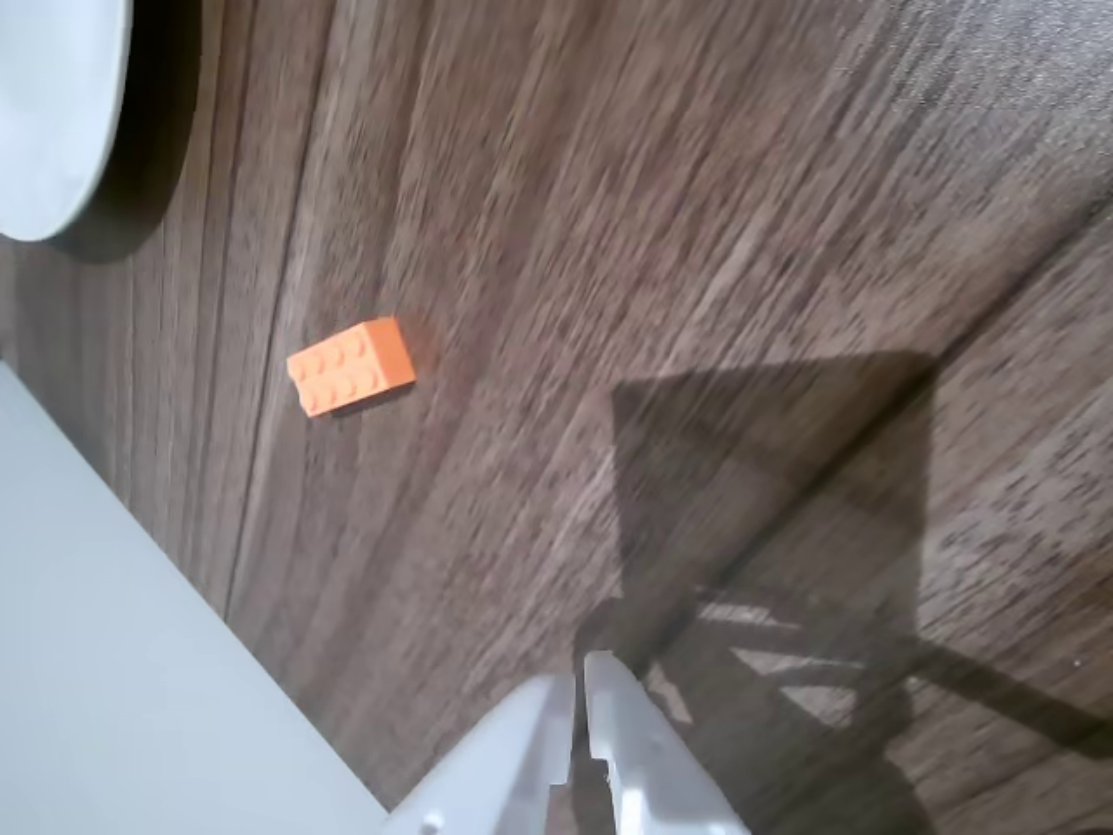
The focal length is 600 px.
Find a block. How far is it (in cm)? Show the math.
Location: (353, 367)
Endpoints: (338, 333), (364, 403)
Span in pixels = sqrt((364 - 338)^2 + (403 - 333)^2) = 75 px
True span ≈ 1.8 cm
Distance from the camera = focal length * true span / span in pixels = 600 * 1.8 / 75 = 14.4 cm
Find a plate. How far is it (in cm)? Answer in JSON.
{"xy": [53, 105], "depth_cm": 21.2}
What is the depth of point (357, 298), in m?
0.16
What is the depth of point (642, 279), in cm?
11.3
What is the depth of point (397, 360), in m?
0.15
